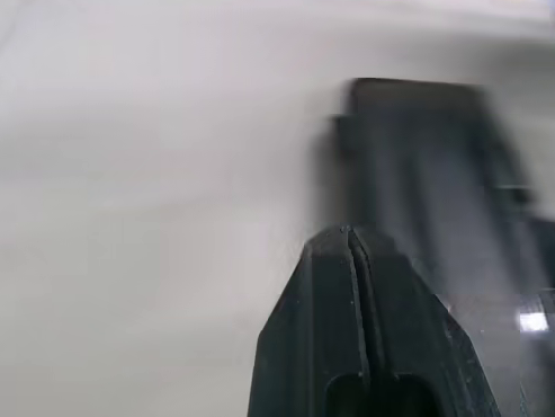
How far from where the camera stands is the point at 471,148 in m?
0.197

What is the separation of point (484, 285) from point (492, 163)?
65mm

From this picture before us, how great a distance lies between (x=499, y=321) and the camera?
0.146m

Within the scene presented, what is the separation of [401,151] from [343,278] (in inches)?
5.52

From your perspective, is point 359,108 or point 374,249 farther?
point 359,108

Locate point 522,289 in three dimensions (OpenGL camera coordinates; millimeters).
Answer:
(89, -29, -155)

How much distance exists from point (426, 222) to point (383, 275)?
110 millimetres

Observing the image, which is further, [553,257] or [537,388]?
[553,257]

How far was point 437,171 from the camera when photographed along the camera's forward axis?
188 millimetres

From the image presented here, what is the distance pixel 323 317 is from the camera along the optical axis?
2.52 inches

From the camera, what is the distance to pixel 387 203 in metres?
0.177

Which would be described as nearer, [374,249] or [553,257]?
[374,249]

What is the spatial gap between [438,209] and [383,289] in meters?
0.120

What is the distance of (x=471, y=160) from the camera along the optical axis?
19.3 cm

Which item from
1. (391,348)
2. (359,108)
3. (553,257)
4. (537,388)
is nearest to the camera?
(391,348)

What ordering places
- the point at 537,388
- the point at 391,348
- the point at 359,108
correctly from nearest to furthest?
the point at 391,348 < the point at 537,388 < the point at 359,108

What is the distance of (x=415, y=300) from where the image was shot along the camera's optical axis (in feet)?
0.214

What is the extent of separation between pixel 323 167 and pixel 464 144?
6.5 cm

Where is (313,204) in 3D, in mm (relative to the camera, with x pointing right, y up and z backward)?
(16, 2, -199)

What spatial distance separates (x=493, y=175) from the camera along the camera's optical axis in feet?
0.619

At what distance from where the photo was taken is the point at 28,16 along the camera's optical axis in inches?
10.85

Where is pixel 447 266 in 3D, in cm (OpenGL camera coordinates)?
(6.2, -2.1, -15.9)

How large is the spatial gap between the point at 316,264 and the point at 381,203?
0.110 m
